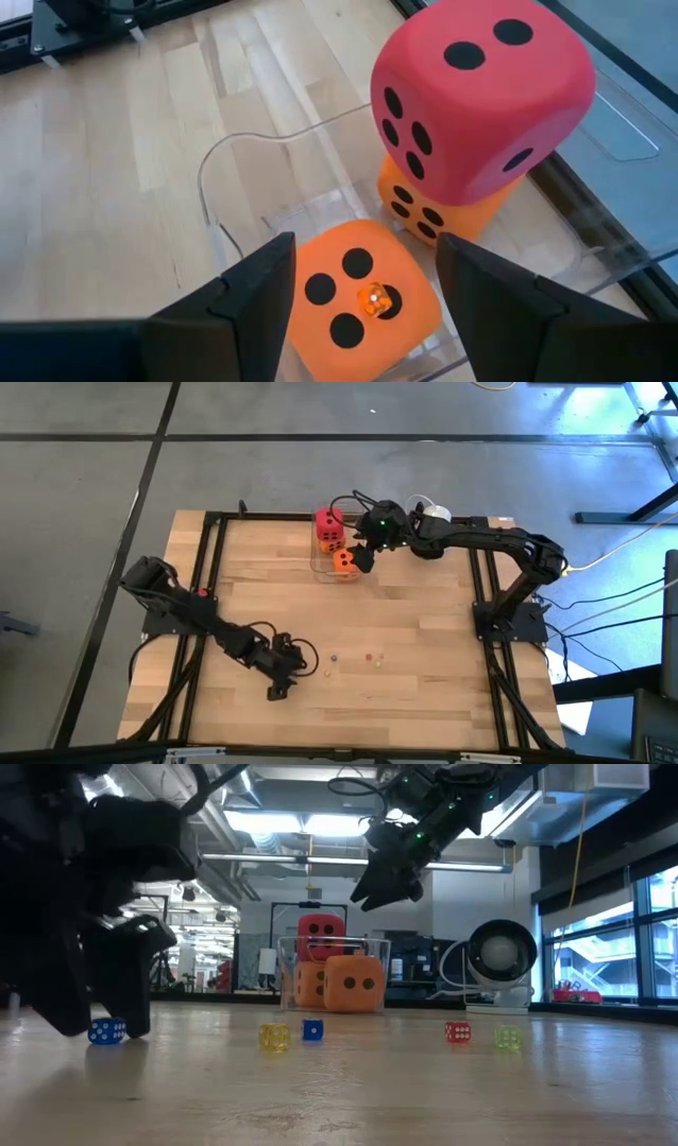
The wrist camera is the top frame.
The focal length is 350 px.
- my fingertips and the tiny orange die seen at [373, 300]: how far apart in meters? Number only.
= 0.082
